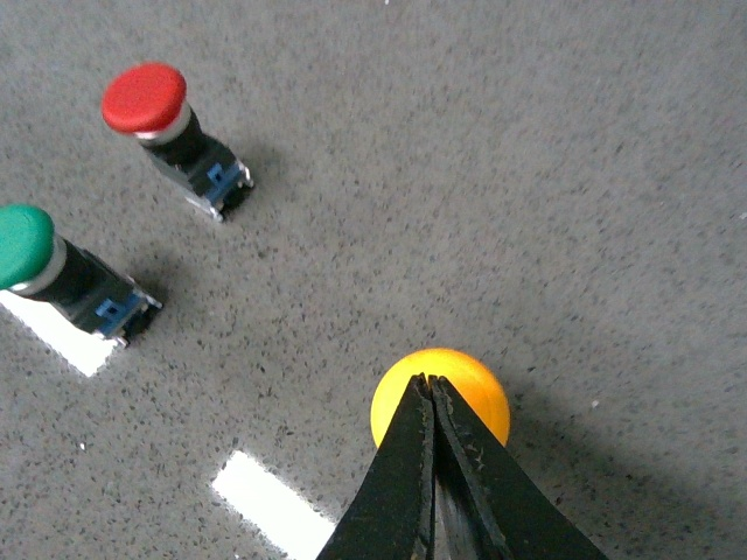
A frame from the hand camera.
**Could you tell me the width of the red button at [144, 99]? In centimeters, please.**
about 3.7 cm

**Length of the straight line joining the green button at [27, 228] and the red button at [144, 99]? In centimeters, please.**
about 7.1 cm

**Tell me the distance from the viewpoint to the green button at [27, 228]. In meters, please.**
about 0.179 m

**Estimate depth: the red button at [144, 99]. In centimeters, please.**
about 20.0 cm

